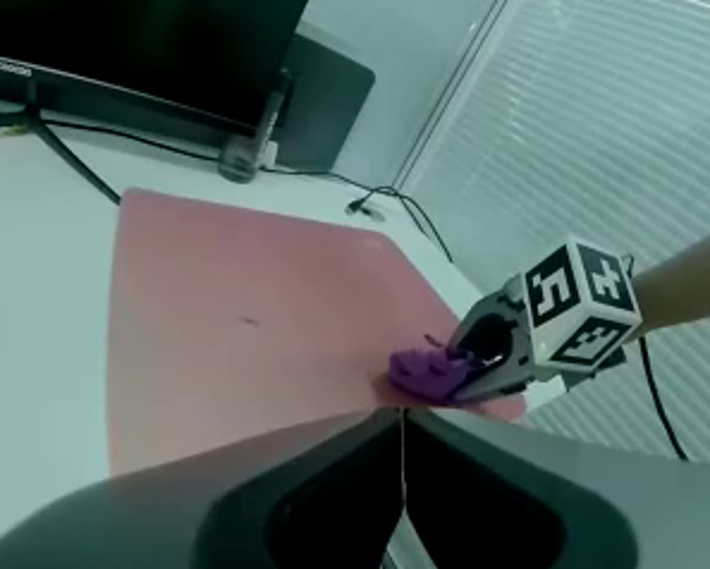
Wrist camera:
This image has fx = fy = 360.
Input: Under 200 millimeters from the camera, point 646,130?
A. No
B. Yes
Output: A
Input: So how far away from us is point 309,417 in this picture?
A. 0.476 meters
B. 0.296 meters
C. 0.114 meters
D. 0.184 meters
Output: B
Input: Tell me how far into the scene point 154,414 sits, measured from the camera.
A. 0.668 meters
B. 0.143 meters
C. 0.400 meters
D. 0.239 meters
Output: D
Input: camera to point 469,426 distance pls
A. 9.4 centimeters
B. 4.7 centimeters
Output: A
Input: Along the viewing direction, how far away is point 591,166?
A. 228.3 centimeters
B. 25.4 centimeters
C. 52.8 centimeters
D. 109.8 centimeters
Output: C
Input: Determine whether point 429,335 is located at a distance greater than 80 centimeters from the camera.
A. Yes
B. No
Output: B
